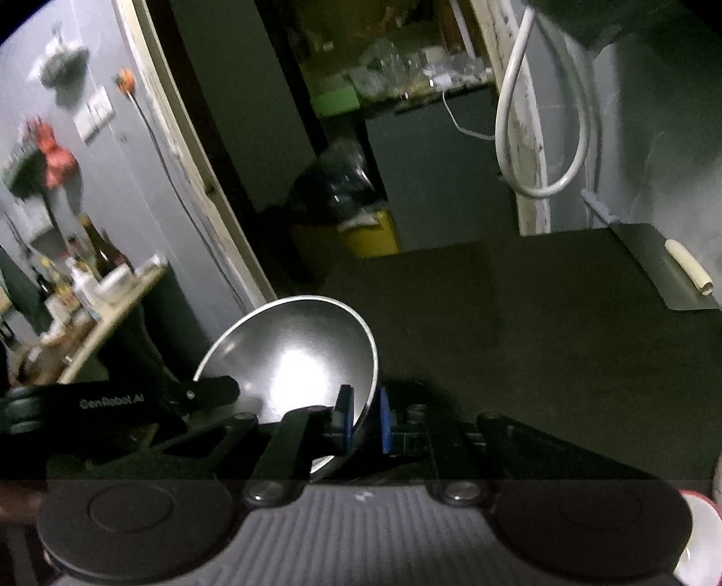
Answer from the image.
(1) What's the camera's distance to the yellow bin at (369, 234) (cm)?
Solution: 165 centimetres
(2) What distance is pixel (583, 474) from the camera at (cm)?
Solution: 5 centimetres
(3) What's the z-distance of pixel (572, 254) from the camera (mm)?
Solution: 341 millimetres
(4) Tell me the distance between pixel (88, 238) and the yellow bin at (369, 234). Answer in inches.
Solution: 50 inches
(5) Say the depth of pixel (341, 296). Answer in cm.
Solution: 42 centimetres
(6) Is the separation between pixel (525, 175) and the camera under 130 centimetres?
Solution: Yes
